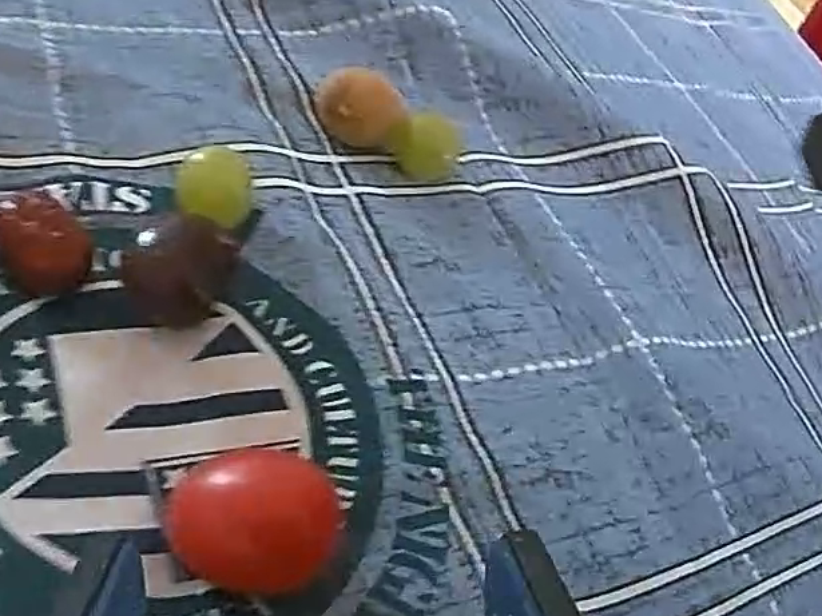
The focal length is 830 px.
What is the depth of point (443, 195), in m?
0.269
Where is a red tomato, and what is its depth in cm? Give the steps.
Location: (254, 517)
Edges: (163, 532), (344, 516)
Size in pixels = √((344 - 163)² + (532 - 516)²) = 182 px
True size ≈ 3.7 cm
Depth = focal length × true size / size in pixels = 830 × 3.7 / 182 = 16.9 cm
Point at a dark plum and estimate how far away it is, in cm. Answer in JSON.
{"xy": [177, 273], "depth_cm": 19.7}
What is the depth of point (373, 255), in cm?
24.4
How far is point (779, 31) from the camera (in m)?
0.485
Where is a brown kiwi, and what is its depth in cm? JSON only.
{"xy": [362, 107], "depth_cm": 25.9}
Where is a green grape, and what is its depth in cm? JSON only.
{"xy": [210, 181], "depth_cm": 21.8}
